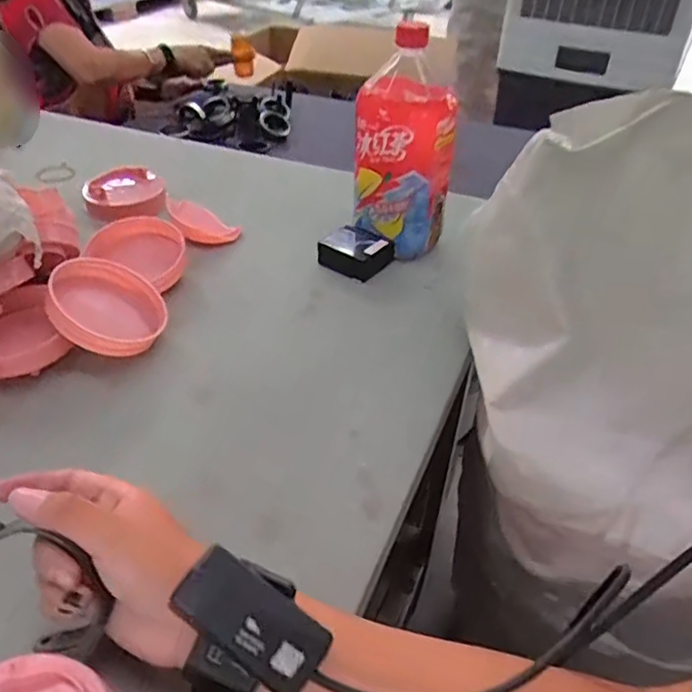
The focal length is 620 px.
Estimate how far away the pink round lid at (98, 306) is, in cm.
52.2
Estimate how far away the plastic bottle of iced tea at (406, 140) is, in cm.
62.7
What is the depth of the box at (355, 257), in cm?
63.3
